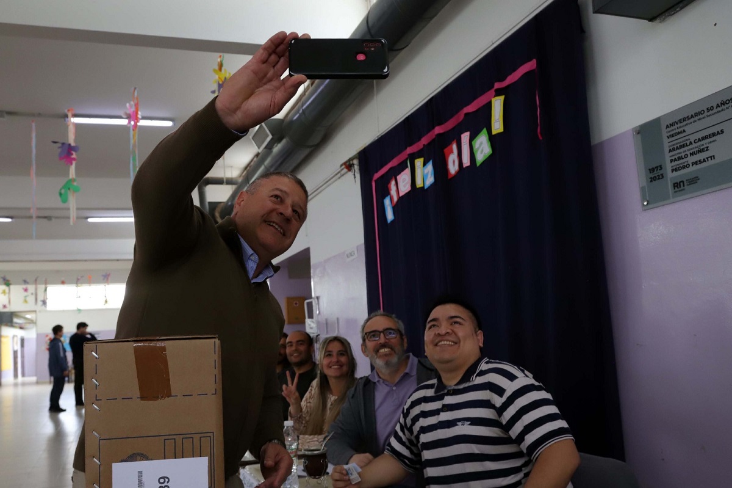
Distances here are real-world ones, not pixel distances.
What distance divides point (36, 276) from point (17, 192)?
10214 millimetres

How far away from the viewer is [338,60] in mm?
1407

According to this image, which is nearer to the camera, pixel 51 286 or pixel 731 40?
pixel 731 40

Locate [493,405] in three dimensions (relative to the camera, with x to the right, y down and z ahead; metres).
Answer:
(0.43, 0.54, 2.00)

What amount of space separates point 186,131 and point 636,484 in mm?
1666

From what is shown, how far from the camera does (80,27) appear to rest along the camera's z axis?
12.5ft

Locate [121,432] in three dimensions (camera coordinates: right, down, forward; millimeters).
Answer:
(-348, 267, 850)

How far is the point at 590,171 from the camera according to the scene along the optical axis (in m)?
2.51

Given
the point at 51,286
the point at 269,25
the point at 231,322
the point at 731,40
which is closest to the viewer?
the point at 231,322

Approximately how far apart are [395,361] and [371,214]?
1.73m

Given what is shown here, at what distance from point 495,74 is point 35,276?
1772 centimetres

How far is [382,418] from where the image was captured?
3.11 meters

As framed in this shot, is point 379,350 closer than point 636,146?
No

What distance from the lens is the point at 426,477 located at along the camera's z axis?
2.15 meters

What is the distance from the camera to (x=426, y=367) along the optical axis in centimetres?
322

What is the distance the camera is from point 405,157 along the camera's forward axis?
13.3ft

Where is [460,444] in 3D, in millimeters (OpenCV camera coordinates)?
(322, 678, 2029)

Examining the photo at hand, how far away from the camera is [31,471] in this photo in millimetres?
5188

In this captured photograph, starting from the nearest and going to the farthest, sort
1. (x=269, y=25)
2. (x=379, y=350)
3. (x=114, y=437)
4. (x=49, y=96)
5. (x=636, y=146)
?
(x=114, y=437), (x=636, y=146), (x=379, y=350), (x=269, y=25), (x=49, y=96)

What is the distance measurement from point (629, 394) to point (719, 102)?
1159 millimetres

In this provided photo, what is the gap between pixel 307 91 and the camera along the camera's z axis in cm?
531

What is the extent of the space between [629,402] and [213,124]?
210 cm

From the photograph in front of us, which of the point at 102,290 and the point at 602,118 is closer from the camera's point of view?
the point at 602,118
